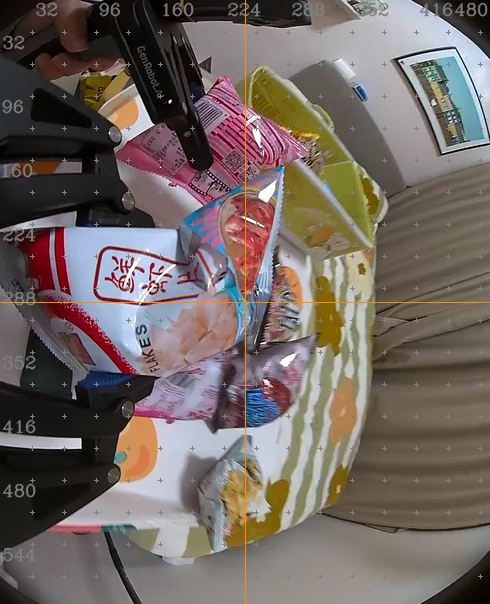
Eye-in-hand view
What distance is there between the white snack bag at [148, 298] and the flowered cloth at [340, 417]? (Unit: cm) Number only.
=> 98.0
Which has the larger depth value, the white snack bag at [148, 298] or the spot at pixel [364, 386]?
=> spot at pixel [364, 386]
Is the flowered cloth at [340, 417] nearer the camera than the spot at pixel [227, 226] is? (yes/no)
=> no
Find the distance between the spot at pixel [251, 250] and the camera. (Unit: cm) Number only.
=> 9.0
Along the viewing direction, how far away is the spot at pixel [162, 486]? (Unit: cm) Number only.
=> 18.8
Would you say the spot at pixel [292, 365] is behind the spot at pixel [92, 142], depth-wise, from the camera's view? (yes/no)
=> yes
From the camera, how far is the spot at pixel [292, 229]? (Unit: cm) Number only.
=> 35.5
